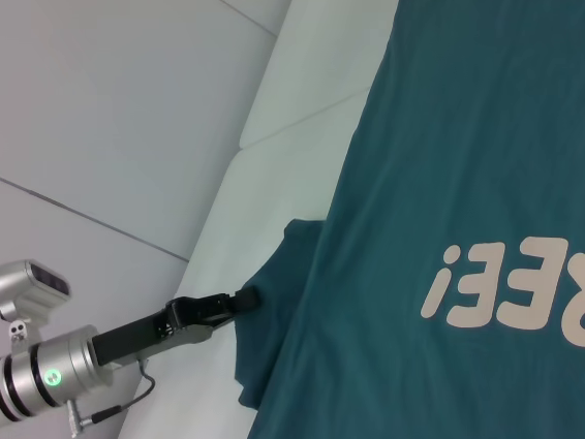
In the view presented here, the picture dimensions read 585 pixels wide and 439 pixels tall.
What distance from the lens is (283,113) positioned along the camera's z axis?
0.80m

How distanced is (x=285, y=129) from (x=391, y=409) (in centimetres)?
44.3

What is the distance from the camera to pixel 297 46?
0.86 meters

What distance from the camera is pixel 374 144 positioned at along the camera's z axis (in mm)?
557

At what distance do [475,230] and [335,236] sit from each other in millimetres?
154

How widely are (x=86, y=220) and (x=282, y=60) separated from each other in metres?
0.35

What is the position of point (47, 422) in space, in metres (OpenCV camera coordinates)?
(-0.320, 0.266, 0.832)

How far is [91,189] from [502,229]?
61.8cm

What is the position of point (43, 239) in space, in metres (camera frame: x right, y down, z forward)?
(-0.325, 0.026, 0.830)

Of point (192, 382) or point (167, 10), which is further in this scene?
point (167, 10)

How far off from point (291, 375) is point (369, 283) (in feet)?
0.33

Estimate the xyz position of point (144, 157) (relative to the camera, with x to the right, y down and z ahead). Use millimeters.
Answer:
(-208, -87, 882)

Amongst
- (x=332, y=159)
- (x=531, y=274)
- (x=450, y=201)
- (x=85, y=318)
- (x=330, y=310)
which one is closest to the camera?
(x=531, y=274)

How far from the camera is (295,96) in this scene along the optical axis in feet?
2.59

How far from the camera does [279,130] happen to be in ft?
2.58

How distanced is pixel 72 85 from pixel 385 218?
0.52m

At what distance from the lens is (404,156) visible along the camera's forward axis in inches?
20.08

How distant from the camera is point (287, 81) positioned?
33.06 inches

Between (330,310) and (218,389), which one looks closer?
(330,310)

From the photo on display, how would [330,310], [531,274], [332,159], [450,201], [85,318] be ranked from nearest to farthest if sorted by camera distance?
[531,274] < [450,201] < [330,310] < [332,159] < [85,318]

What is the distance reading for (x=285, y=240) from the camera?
24.57 inches

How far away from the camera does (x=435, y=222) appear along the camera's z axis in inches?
17.37
